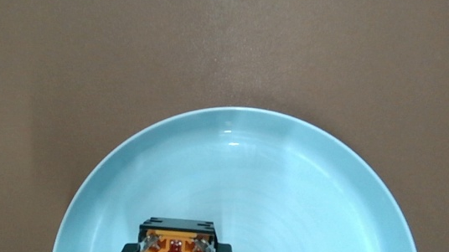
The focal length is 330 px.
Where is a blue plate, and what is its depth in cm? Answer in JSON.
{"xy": [310, 221], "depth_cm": 17.2}
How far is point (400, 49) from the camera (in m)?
0.178
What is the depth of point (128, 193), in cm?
17.3
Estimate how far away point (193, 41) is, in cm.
18.2
